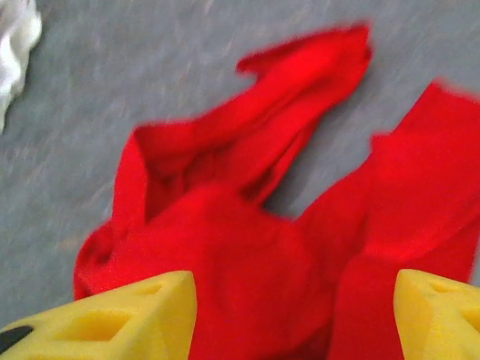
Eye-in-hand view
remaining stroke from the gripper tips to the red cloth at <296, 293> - 81 mm
